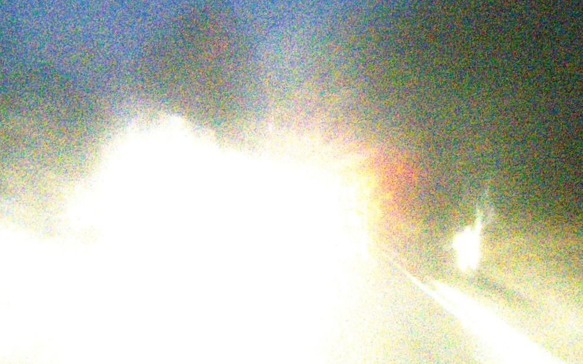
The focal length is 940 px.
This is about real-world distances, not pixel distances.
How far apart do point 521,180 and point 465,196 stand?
1692 centimetres

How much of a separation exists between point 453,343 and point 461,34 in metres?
23.4

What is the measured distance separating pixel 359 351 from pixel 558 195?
22.4m

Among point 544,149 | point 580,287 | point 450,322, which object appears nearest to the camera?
point 450,322

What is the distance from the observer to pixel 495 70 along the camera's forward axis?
1399 inches

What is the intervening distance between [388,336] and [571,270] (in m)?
8.19

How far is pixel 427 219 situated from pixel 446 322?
811 centimetres

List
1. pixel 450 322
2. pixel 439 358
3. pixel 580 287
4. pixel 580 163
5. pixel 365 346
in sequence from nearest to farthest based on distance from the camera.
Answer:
pixel 439 358
pixel 365 346
pixel 450 322
pixel 580 287
pixel 580 163

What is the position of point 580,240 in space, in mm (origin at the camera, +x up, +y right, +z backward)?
(-1515, 7900, -25345)

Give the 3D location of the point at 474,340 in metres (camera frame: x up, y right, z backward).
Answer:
(-1.62, 1.97, -10.01)

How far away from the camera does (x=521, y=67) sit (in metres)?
35.9

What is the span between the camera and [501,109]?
36.0 m

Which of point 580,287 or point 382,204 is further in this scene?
point 382,204

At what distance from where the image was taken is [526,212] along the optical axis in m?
34.2

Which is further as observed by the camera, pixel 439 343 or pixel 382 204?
pixel 382 204

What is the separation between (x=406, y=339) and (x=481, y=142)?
31.2m

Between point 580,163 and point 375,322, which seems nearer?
point 375,322

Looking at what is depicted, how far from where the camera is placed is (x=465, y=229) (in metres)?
19.1

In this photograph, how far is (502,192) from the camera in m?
35.8

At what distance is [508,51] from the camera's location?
115 ft

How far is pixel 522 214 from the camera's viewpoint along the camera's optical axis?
33873mm

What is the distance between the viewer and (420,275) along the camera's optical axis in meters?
19.0

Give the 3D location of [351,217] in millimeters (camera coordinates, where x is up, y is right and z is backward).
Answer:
(-1119, 1983, -31010)
